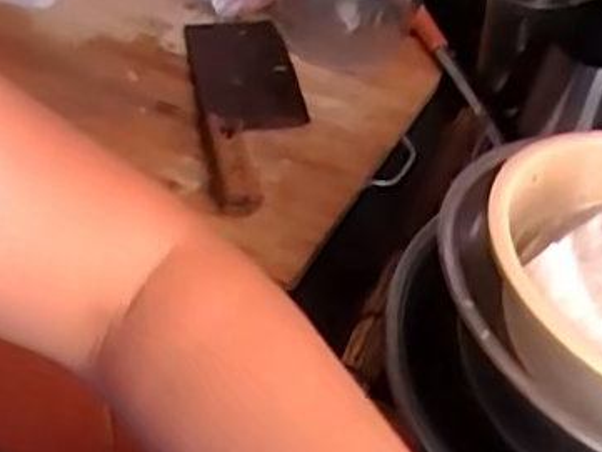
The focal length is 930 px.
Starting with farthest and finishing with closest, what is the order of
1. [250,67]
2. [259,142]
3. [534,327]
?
[250,67]
[259,142]
[534,327]

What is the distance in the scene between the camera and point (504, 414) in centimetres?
55.7

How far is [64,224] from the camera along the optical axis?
0.295 metres

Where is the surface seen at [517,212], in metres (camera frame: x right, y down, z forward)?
(0.147, -0.009, 0.639)

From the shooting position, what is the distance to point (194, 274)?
31.3 centimetres

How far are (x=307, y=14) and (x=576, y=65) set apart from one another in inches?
11.78

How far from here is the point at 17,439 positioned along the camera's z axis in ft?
3.851

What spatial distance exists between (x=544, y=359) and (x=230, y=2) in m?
0.639

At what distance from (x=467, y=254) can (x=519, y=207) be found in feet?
0.185

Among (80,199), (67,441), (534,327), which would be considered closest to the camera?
(80,199)

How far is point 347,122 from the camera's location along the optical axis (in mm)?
931

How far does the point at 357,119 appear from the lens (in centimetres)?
93.5

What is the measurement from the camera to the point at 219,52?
39.77 inches

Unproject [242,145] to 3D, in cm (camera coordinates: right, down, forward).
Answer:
(-5.5, -7.5, 87.6)

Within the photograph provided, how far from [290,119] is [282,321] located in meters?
0.620

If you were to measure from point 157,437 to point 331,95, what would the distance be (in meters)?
0.690

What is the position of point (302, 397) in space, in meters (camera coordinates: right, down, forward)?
(0.000, 0.055, 0.300)

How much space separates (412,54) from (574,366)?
0.573 metres

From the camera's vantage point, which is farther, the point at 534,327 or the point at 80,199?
the point at 534,327

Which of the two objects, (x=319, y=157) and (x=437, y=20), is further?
(x=437, y=20)

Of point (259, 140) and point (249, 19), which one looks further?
point (249, 19)

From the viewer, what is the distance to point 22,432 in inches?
45.19

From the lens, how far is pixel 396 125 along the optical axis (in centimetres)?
94.3
